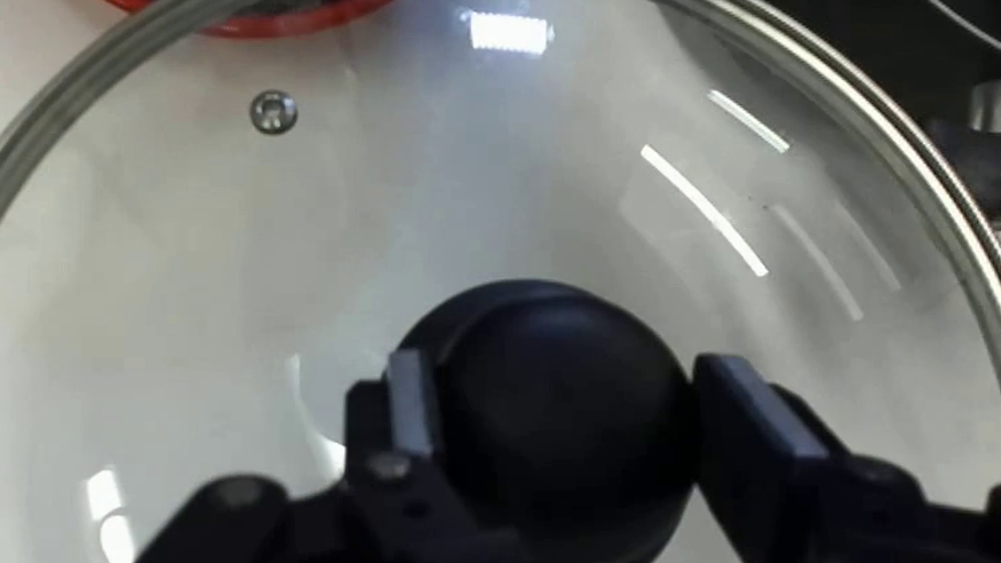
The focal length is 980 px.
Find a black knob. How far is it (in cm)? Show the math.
Pixel: (567, 402)
Edge pixels: (467, 292), (660, 549)
Apparent size = sqrt((660 - 467)^2 + (549 - 292)^2) = 321 px
Physical size: about 5.4 cm
Depth = focal length * physical size / apparent size = 980 * 5.4 / 321 = 16.5 cm
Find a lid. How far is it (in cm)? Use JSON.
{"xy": [578, 126], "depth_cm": 23.5}
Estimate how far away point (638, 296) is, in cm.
22.5
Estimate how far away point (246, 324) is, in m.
0.217
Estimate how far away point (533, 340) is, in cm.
16.3
